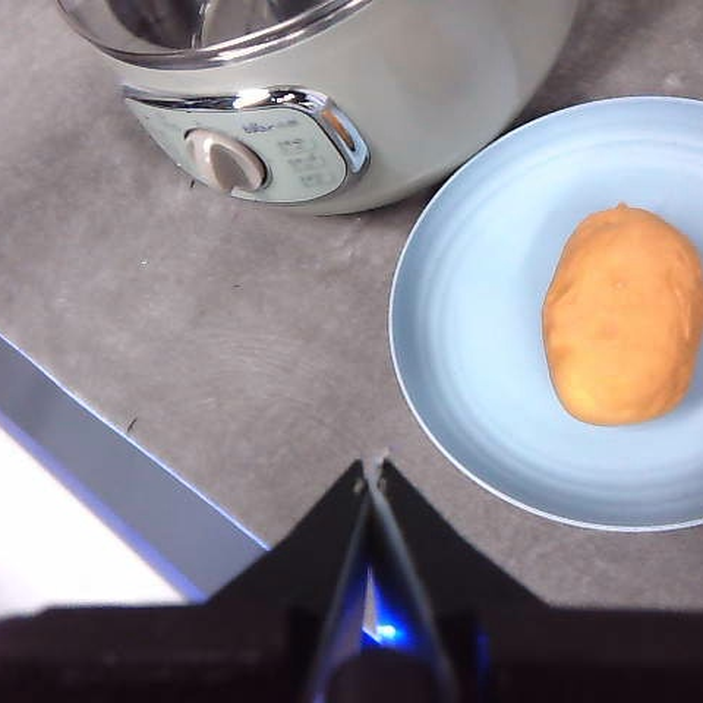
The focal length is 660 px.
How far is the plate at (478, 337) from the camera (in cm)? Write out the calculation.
Physical span ≈ 19.9 cm
Edges: (608, 100), (608, 529)
Span in pixels = 529 − 100 = 429 px
Distance = focal length × physical span ÷ span in pixels = 660 × 19.9 ÷ 429 = 30.6 cm
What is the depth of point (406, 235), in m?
0.361
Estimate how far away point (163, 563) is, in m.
0.355
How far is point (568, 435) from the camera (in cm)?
29.2
